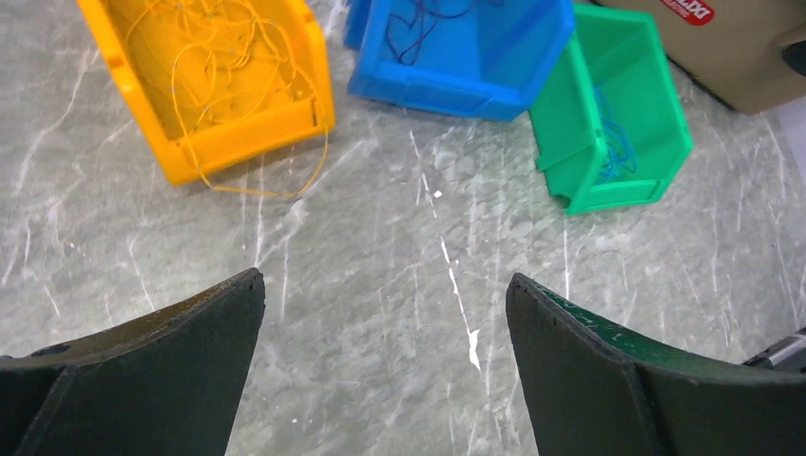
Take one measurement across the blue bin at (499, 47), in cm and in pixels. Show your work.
Actual span ≈ 15.6 cm
Edge pixels: (356, 60), (556, 60)
Span in the image = 556 − 356 = 200 px
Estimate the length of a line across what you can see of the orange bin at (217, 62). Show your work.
Actual span ≈ 12.0 cm
Edge pixels: (123, 94), (317, 25)
Span in the image = √((317 − 123)² + (94 − 25)²) = 206 px
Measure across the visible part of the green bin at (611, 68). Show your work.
Actual span ≈ 13.3 cm
Edge pixels: (531, 116), (676, 94)
Span in the image = √((676 − 531)² + (116 − 94)²) = 147 px
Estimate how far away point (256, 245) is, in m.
0.295
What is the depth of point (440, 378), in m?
0.324
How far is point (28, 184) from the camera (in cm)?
25.4
